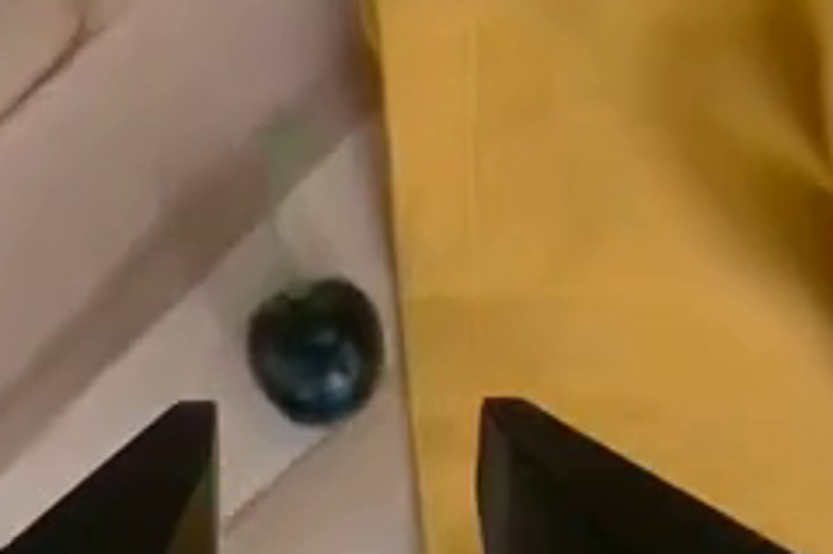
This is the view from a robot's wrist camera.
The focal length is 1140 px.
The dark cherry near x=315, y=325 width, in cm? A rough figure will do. 2 cm
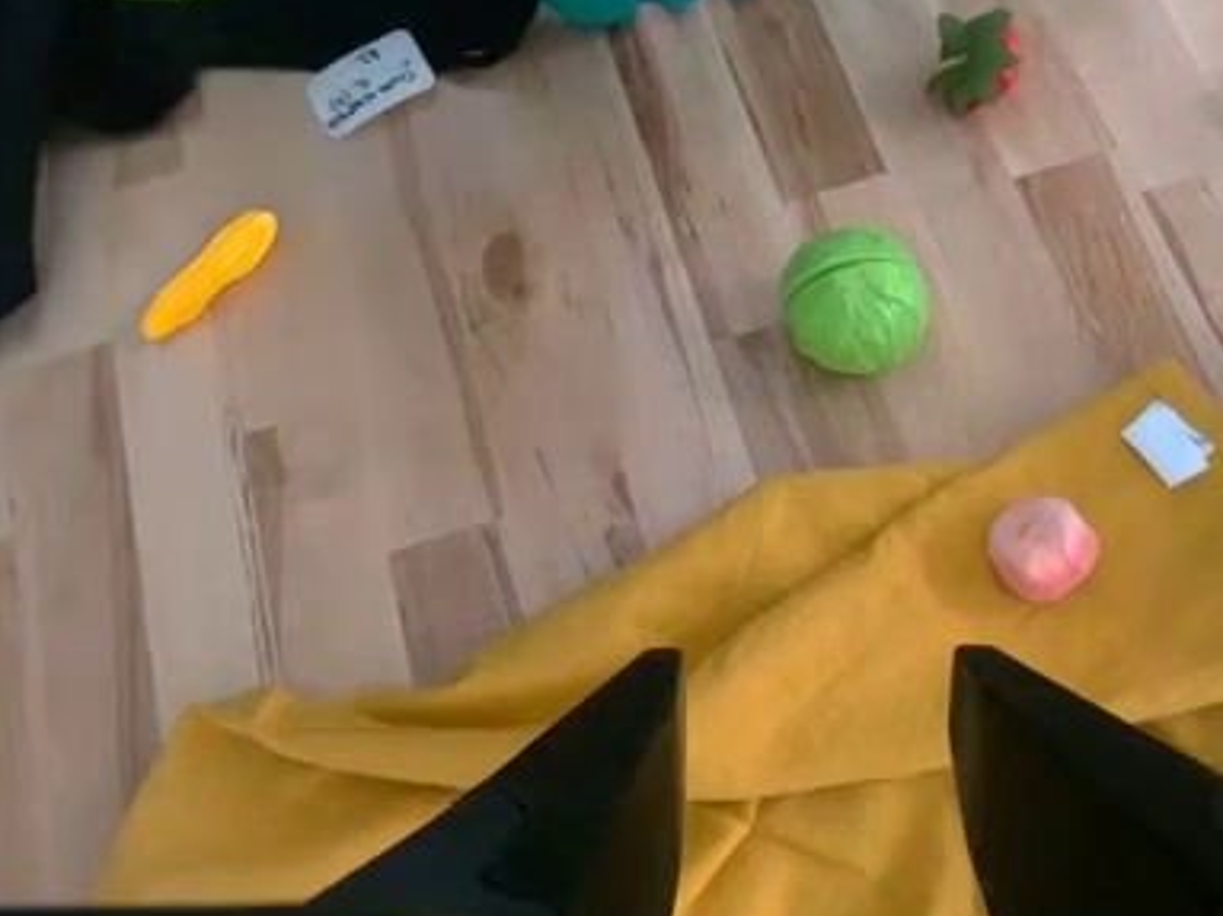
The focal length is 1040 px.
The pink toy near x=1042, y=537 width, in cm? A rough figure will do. 3 cm
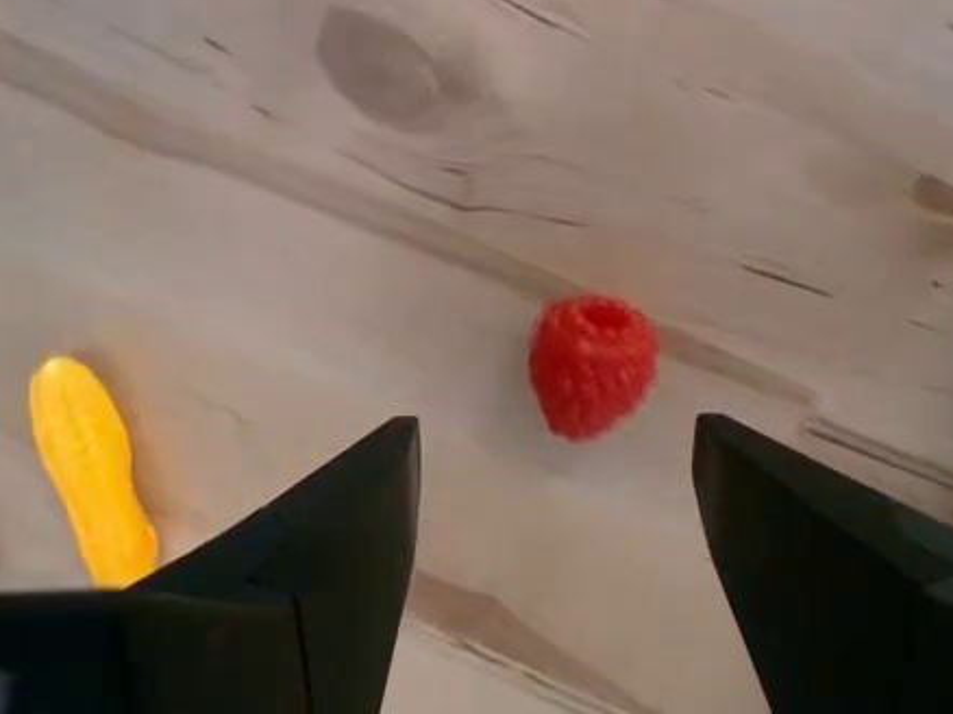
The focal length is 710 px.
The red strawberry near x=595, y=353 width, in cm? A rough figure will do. 2 cm
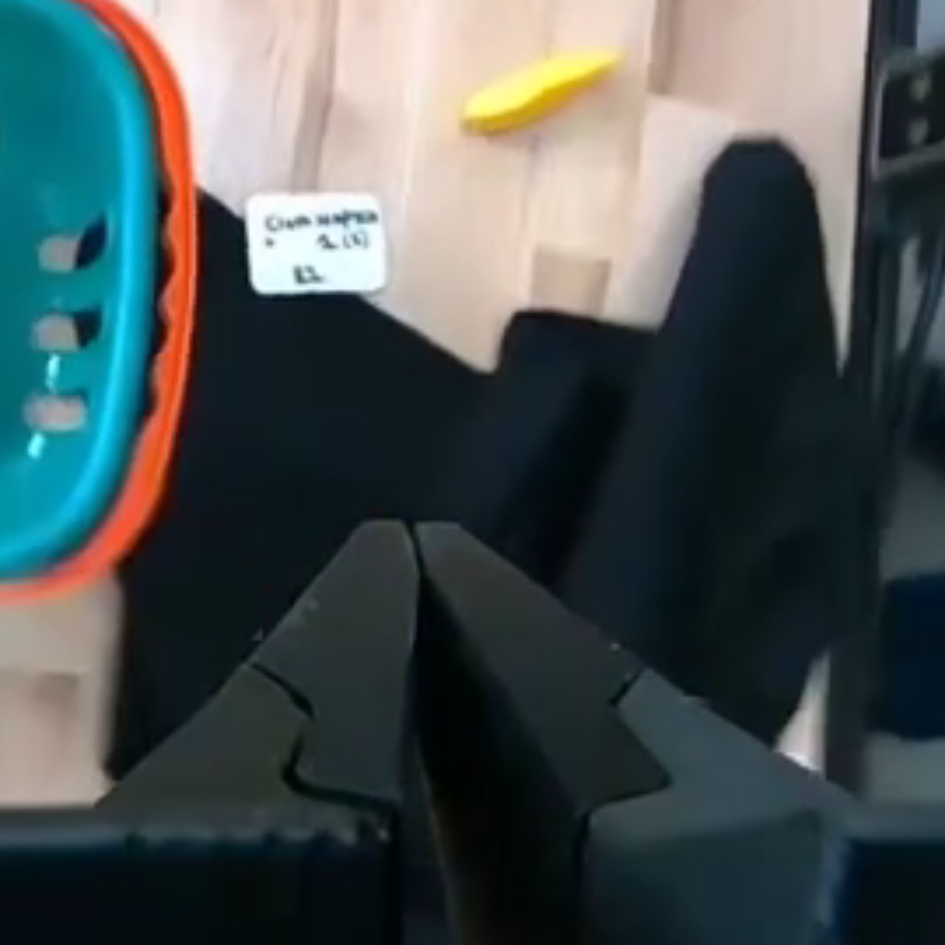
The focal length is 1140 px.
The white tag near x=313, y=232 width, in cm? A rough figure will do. 4 cm
